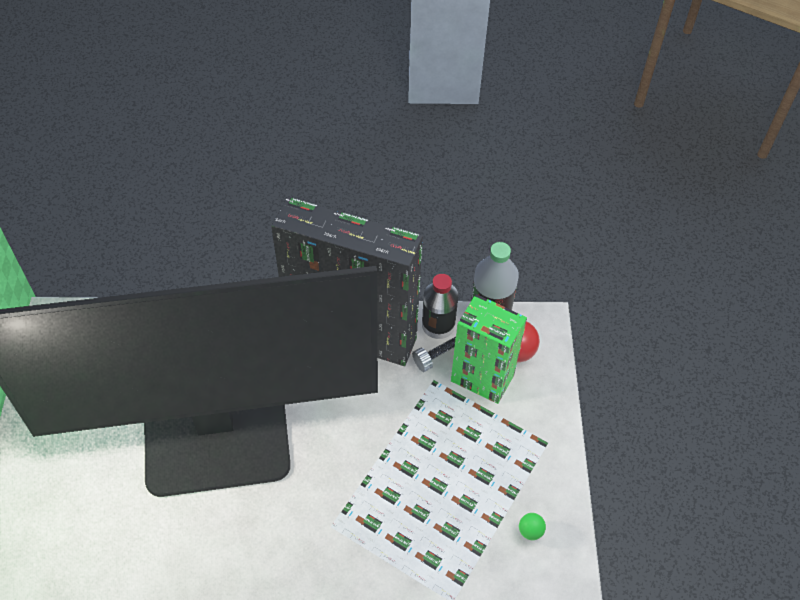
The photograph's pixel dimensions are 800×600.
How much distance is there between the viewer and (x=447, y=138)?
9.198ft

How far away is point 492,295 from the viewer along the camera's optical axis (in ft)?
5.036

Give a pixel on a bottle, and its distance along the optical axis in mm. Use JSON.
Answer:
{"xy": [439, 307], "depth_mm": 1566}

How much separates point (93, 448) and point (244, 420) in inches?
9.25

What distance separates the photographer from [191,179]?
270.1 centimetres

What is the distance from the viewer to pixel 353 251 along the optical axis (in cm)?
139.7

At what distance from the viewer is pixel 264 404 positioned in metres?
1.454

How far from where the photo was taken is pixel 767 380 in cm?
236.9

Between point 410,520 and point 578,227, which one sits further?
point 578,227

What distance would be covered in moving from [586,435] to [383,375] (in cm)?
84.2

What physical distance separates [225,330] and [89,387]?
22.2cm

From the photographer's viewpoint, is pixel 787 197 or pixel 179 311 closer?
pixel 179 311

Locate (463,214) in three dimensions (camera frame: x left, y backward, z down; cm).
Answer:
(-17.1, -264.6, -23.1)

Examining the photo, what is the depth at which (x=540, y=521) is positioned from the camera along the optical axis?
142.3cm

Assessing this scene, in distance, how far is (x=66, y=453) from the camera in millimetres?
1512

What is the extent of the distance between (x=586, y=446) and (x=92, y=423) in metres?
1.224

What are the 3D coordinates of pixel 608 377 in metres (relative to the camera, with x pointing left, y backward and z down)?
(-0.503, -2.367, 0.187)

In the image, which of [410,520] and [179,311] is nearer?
[179,311]
